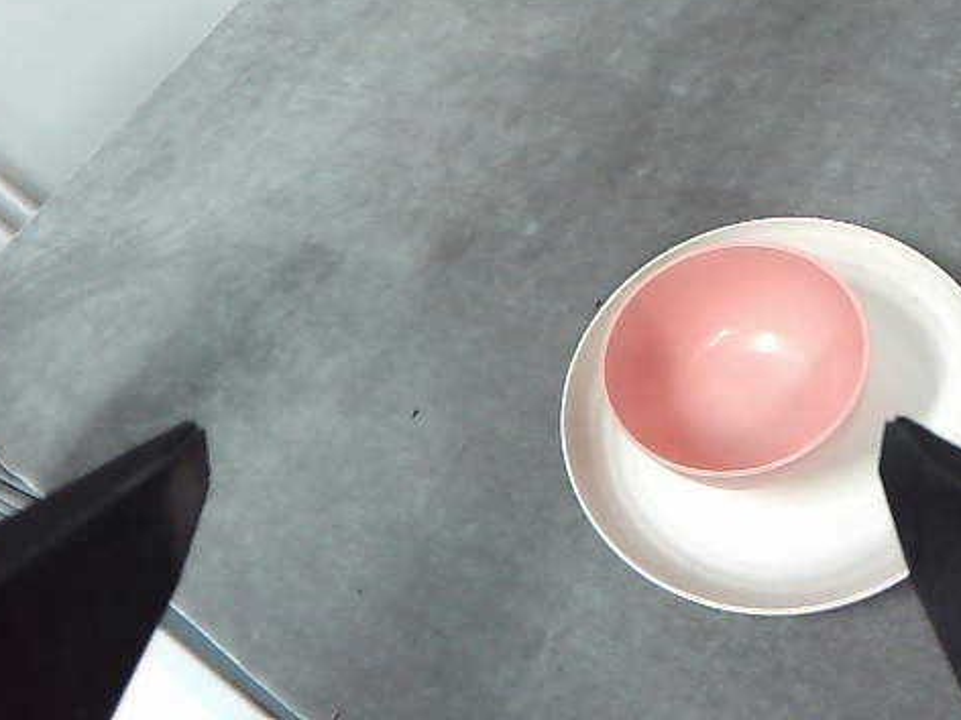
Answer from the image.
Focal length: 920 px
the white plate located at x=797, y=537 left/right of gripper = right
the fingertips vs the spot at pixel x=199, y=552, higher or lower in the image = higher
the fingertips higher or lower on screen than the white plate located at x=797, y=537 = higher
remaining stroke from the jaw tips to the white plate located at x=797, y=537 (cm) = 22.5
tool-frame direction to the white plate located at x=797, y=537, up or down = down
